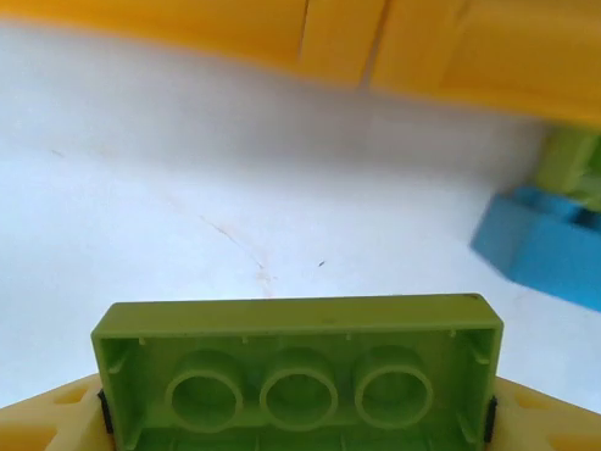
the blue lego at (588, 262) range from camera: 12.3 centimeters
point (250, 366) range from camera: 8.4 centimeters
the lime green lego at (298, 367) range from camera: 7.8 centimeters
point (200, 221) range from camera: 15.8 centimeters
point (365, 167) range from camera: 15.2 centimeters
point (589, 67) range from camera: 10.2 centimeters
